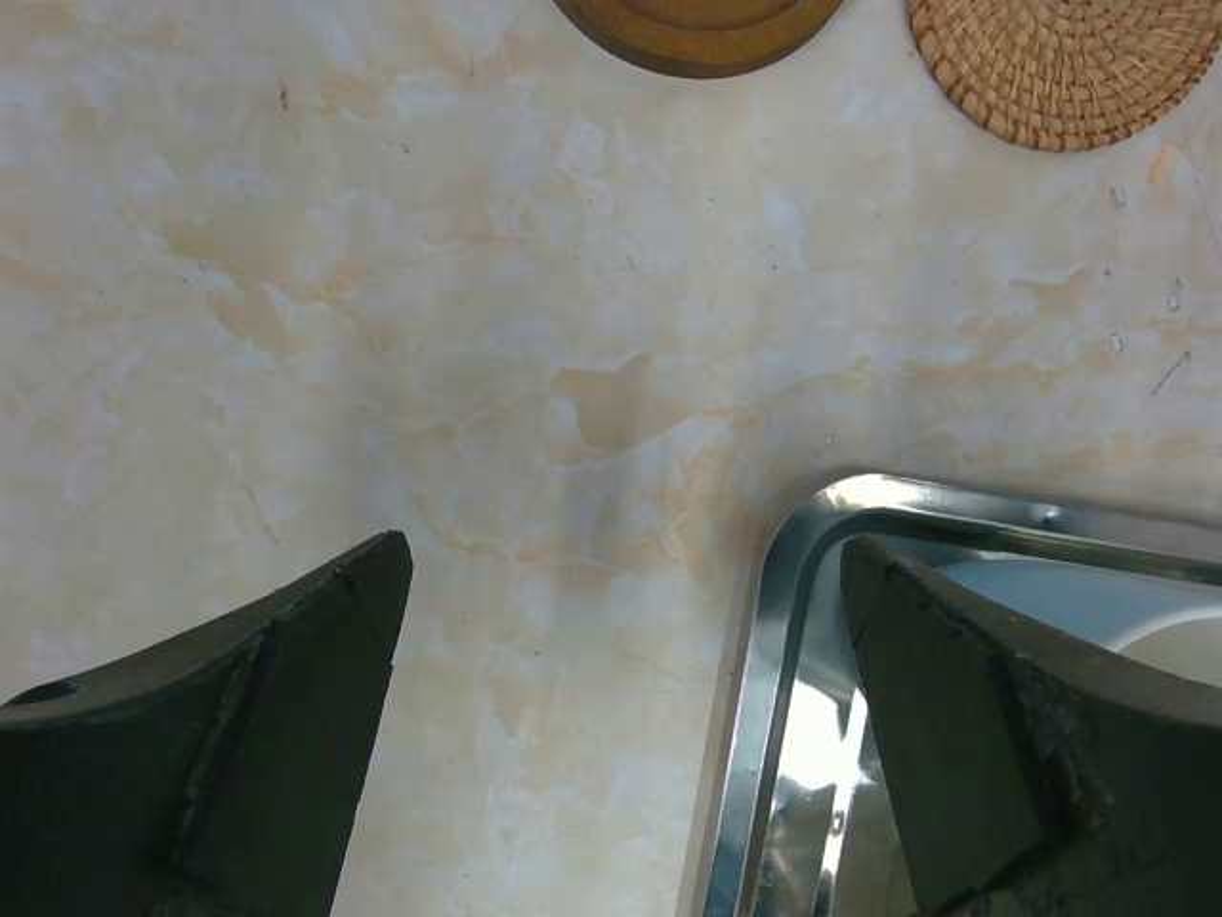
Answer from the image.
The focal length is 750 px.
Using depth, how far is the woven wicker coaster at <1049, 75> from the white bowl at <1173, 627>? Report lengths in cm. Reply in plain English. The segment joining the woven wicker coaster at <1049, 75> and the white bowl at <1173, 627> has a length of 18.1 centimeters.
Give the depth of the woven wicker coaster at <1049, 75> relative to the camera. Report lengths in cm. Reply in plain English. The woven wicker coaster at <1049, 75> appears at a camera distance of 23.2 centimeters.
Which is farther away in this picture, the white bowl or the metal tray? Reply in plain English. Depth comparison of the white bowl and the metal tray: the farther is the metal tray.
